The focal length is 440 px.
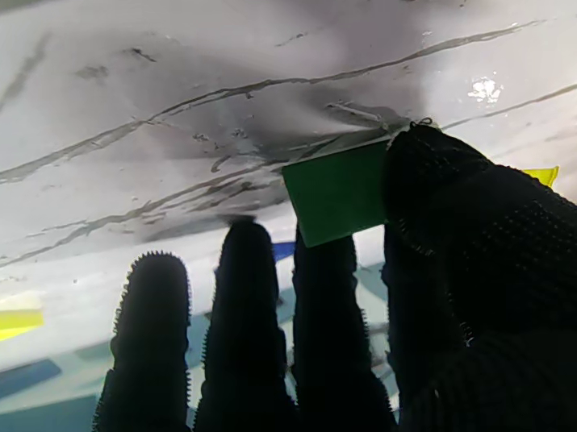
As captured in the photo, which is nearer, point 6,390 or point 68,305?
point 68,305

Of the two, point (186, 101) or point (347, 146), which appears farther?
point (347, 146)

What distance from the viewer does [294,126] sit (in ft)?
0.29

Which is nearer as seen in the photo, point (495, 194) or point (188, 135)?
point (495, 194)

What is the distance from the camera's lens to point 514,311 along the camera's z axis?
0.05 meters

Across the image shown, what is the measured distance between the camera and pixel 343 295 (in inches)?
4.37

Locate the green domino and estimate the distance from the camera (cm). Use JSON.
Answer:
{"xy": [336, 192], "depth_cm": 9.1}

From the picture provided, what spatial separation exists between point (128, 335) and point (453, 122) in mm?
91

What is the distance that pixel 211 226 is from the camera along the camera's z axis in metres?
0.12

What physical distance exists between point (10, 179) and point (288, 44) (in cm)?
5.2

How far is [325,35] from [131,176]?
0.05 metres

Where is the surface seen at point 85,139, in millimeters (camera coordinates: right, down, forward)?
(-31, -12, 74)

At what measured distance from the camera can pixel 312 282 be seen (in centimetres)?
11.2

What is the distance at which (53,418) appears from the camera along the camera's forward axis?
0.56 metres

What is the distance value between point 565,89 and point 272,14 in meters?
0.10

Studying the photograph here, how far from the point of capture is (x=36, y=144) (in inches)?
2.84

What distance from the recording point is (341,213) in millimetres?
92

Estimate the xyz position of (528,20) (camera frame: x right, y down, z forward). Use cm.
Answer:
(4.2, -3.4, 7.0)
